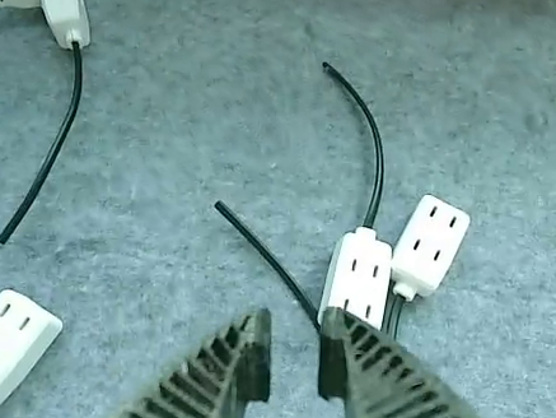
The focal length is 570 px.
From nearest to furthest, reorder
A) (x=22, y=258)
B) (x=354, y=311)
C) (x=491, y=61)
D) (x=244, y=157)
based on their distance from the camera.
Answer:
(x=354, y=311)
(x=22, y=258)
(x=244, y=157)
(x=491, y=61)

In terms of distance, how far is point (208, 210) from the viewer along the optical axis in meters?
0.326

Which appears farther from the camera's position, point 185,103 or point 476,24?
point 476,24

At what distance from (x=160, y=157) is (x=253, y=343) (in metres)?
0.244

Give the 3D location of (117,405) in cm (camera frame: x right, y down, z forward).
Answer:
(-7.8, 9.6, 28.6)

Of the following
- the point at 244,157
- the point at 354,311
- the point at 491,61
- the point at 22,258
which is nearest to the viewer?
the point at 354,311

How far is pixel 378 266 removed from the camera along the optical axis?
298mm

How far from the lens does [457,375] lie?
0.299 m

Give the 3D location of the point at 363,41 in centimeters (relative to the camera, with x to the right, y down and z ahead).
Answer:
(5.6, -11.1, 37.7)

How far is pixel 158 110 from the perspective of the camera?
0.349 meters

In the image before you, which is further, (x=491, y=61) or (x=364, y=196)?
(x=491, y=61)

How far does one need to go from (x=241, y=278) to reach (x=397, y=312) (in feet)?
0.285

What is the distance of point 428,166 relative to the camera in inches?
13.56

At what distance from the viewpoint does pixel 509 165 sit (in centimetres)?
34.7

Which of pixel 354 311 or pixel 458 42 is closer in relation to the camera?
pixel 354 311

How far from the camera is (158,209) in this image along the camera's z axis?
325 millimetres

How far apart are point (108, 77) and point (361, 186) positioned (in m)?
0.167

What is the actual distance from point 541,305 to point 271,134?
0.184 metres

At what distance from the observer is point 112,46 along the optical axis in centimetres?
36.4

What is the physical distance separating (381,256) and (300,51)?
151 mm

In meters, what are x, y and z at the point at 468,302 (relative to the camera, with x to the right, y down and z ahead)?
(0.106, 0.052, 0.314)

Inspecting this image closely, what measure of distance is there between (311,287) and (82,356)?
121 mm

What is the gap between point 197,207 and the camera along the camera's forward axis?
327 millimetres
